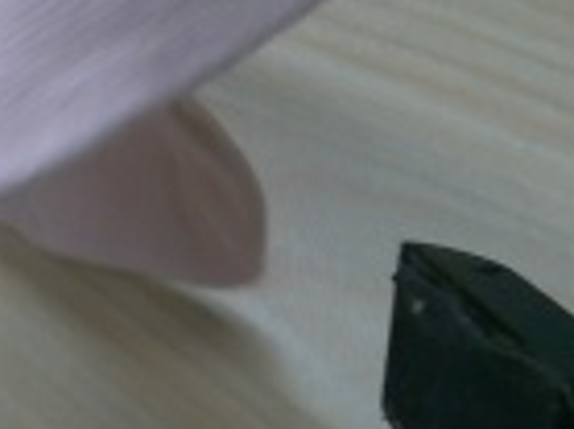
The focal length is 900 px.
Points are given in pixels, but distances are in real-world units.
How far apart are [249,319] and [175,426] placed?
23 millimetres

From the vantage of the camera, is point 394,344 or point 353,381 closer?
point 394,344

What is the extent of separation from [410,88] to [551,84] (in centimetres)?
2.4

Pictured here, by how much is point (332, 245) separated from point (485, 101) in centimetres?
4.1

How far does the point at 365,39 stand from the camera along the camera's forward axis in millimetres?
190

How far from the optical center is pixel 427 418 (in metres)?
0.096

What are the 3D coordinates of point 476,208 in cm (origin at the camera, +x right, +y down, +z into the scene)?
(3.1, -0.1, 16.5)

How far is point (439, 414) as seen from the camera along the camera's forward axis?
9.4cm

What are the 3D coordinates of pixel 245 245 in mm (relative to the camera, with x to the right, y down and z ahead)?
(-8, 6, 165)

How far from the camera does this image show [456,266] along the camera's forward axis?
0.098m

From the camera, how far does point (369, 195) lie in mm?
169

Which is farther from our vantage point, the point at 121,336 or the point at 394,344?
the point at 121,336

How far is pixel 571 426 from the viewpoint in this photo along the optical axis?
7.4cm

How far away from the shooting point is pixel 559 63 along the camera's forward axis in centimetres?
18.2

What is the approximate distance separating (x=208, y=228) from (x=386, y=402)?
0.062 meters

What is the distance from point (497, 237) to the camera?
16.2 centimetres

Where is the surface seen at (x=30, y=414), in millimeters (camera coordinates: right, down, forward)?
(-44, 35, 149)

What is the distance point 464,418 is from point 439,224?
78 mm

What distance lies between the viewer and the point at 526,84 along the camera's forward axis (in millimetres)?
180

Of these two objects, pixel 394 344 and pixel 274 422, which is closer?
pixel 394 344
